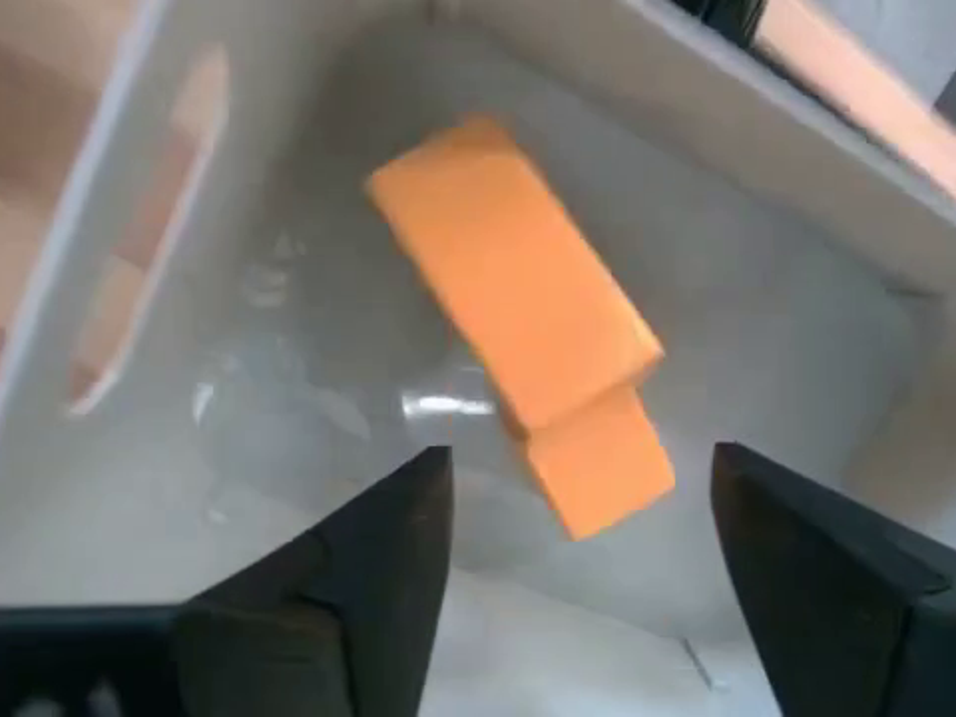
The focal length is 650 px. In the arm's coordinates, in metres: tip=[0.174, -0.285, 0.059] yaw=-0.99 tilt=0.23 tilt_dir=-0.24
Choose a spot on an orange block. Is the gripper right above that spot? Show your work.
Orange block: pixel (562, 339)
Going straight down, the gripper lands at: (551, 414)
Offset right in the picture ≈ 0.002 m
Offset up in the picture ≈ 0.016 m
Picture right, in the arm's axes = (cos(yaw), sin(yaw)) = (cos(-0.99), sin(-0.99)) = (0.549, -0.836)
Picture up, in the arm's axes = (-sin(yaw), cos(yaw)) = (0.836, 0.549)
Move = offset right × picture right + offset up × picture up = 0.002 × (0.549, -0.836) + 0.016 × (0.836, 0.549) = (0.014, 0.007) m
Goal = tip + move = (0.174, -0.285) + (0.014, 0.007) = (0.188, -0.278) m
Distance to move = √(0.014² + 0.007²) = 0.016 m
Lined up (within 0.02 m)? 0.016 < 0.02, so yes
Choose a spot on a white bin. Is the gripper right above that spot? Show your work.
White bin: pixel (935, 375)
Going straight down, the gripper lands at: (551, 414)
Offset right in the picture ≈ 0.119 m
Offset up in the picture ≈ -0.001 m
Picture right, in the arm's axes = (cos(yaw), sin(yaw)) = (cos(-0.99), sin(-0.99)) = (0.549, -0.836)
Picture up, in the arm's axes = (-sin(yaw), cos(yaw)) = (0.836, 0.549)
Move = offset right × picture right + offset up × picture up = 0.119 × (0.549, -0.836) + (-0.001) × (0.836, 0.549) = (0.064, -0.100) m
Goal = tip + move = (0.174, -0.285) + (0.064, -0.100) = (0.238, -0.385) m
Distance to move = √(0.064² + (-0.100)²) = 0.119 m
Lined up (within 0.02 m)? 0.119 ≥ 0.02, so no
